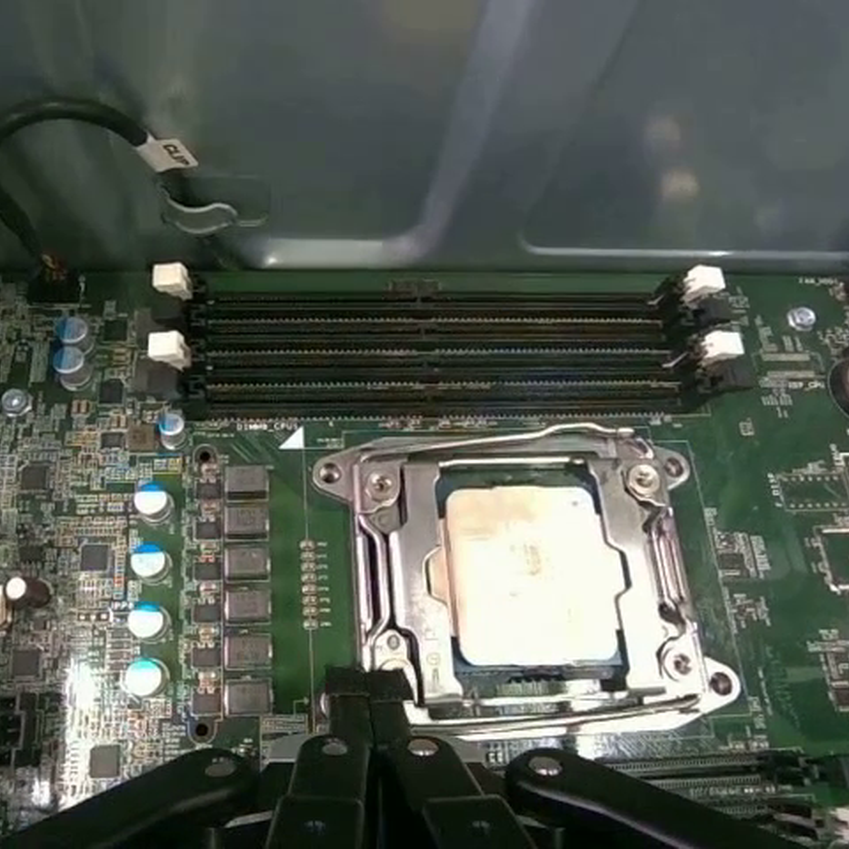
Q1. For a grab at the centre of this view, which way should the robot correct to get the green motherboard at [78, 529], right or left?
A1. left

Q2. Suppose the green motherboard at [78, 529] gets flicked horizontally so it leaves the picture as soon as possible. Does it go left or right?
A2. left

